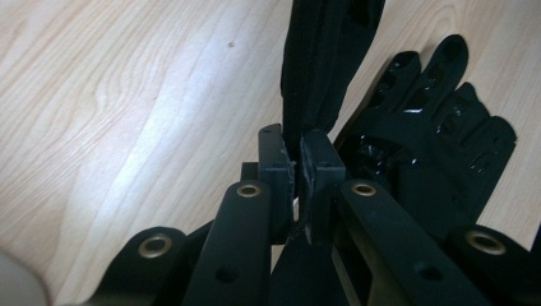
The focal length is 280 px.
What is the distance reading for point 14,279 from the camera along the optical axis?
13.2cm

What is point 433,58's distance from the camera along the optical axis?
18.0 centimetres

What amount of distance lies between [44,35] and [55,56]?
0.72 inches

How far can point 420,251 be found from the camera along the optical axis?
0.054m

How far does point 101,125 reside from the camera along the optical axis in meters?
0.169

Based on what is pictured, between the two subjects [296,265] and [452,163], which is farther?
[452,163]

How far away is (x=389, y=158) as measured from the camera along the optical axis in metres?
0.161

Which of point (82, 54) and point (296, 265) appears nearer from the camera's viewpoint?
point (296, 265)

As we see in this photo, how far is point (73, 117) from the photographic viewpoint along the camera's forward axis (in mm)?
169

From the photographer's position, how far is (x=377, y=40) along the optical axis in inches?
7.87

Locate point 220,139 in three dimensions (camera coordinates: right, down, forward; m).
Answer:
(-0.032, -0.009, 0.174)

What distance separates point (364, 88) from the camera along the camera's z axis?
0.622 feet

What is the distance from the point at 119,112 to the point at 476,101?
0.748 ft

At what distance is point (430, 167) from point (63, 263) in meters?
0.215

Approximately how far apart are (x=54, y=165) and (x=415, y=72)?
231 millimetres

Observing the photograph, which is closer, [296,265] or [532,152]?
[296,265]

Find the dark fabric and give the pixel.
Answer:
(326,58)

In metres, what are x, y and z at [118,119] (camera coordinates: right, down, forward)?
(-0.095, -0.021, 0.171)
